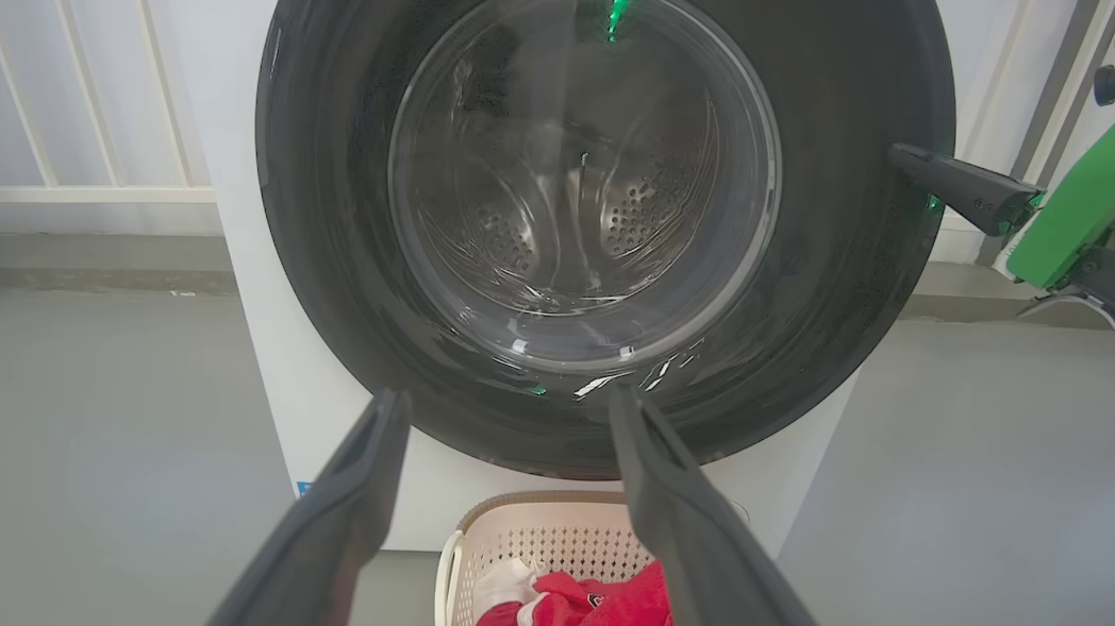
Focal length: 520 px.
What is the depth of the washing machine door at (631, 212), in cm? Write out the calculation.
Real size ≈ 49.5 cm
Edge pixels: (265, 212), (939, 212)
Size in pixels = 939 - 265 = 674 px
Depth = focal length * real size / size in pixels = 520 * 49.5 / 674 = 38.2 cm
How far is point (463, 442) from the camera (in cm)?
51.0
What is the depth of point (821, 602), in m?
0.63
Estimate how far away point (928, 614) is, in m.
0.62
